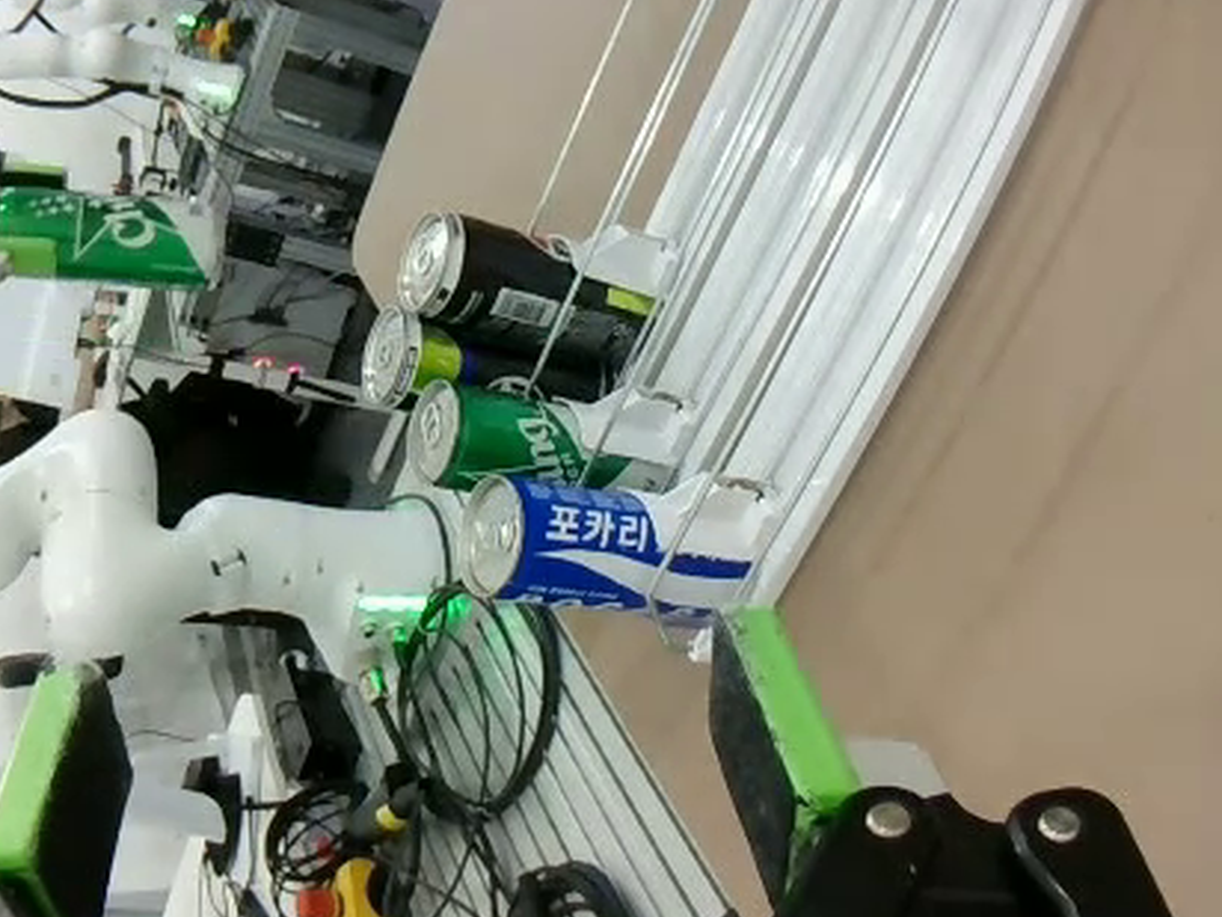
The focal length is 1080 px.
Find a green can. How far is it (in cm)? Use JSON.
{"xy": [473, 434], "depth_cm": 49.6}
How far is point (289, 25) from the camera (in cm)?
237.0
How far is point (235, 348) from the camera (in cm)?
337.6
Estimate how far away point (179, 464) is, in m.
3.218
